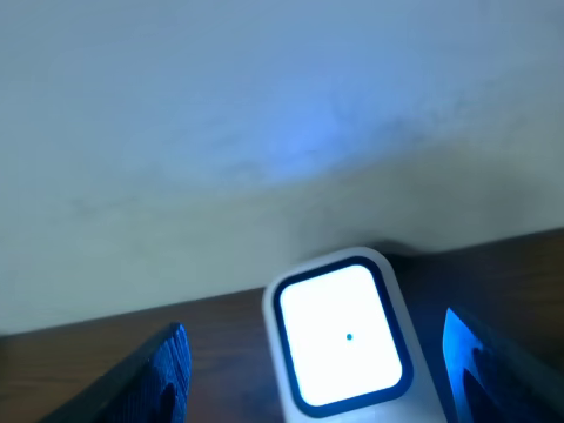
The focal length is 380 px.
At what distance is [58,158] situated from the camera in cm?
25.3

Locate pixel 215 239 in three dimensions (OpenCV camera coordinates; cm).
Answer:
(-5.3, 2.2, 31.1)

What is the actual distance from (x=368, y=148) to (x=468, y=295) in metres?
0.15

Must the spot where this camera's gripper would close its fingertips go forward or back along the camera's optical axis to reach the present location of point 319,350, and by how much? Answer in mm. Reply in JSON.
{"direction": "forward", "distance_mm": 141}

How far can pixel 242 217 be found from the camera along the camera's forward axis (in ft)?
0.95

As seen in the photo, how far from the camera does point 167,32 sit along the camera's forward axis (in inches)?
7.49

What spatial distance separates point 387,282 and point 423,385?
0.06 metres

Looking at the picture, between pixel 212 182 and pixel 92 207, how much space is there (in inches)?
3.75

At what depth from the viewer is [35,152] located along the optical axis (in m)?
0.25

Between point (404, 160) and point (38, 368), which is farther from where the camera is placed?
point (38, 368)

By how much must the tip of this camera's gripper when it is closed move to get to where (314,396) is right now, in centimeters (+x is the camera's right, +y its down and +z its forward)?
(1.4, 7.5, 13.1)

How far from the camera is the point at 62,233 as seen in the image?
31.1 cm

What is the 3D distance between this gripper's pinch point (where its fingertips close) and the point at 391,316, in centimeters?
14.8

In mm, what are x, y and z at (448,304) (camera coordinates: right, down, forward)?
(134, 75, 298)

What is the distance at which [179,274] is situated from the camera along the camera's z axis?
35.2cm

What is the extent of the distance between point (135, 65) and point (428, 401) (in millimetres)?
240

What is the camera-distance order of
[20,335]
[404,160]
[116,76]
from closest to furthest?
[116,76]
[404,160]
[20,335]

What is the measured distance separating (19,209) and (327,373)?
0.25 metres

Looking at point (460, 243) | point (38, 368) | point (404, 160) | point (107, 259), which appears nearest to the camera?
point (404, 160)

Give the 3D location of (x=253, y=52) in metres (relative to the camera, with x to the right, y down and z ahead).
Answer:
(-0.014, -0.082, 0.196)

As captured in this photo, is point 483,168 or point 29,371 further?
point 29,371

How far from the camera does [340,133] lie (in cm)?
23.0

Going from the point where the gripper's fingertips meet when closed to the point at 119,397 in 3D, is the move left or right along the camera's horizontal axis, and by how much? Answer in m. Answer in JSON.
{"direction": "left", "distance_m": 0.032}

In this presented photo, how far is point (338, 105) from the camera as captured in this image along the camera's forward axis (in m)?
0.22

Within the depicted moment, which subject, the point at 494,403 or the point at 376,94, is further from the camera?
the point at 376,94

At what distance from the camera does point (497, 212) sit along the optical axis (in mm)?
279

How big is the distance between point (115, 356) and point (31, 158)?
0.22 m
